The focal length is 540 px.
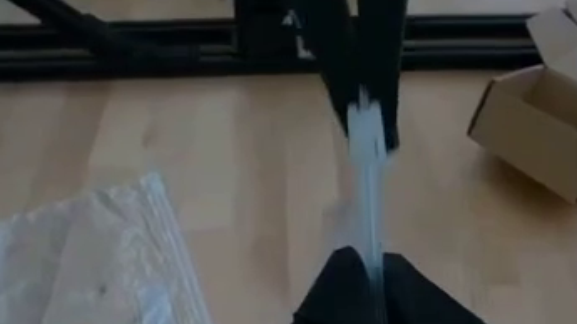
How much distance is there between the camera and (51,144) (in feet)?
1.623

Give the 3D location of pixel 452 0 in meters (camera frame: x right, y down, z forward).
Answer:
(0.193, -0.189, 0.637)

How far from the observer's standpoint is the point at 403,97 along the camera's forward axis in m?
0.530

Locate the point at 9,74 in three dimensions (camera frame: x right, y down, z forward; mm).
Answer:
(-275, -86, 552)

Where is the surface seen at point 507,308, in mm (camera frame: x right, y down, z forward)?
(156, 104, 375)

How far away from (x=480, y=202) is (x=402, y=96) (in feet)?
0.465

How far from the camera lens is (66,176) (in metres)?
0.468

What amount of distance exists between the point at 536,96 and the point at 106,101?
0.401 m

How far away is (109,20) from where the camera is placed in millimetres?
615

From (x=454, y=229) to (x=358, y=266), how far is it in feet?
1.148

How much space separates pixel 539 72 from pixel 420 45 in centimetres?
13.2

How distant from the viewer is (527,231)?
16.46 inches

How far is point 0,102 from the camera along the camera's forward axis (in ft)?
1.748

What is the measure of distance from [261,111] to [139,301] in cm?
21.5

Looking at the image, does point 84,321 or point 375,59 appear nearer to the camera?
point 375,59

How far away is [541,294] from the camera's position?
0.380 meters

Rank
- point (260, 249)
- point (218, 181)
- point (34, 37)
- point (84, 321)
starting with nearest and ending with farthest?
point (84, 321), point (260, 249), point (218, 181), point (34, 37)

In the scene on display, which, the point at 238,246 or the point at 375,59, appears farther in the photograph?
the point at 238,246

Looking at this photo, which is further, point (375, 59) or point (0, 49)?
point (0, 49)

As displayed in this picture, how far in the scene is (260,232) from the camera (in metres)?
0.424

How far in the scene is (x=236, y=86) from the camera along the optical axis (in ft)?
1.789

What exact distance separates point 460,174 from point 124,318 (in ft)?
0.956

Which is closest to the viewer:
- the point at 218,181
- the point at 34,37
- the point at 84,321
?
the point at 84,321
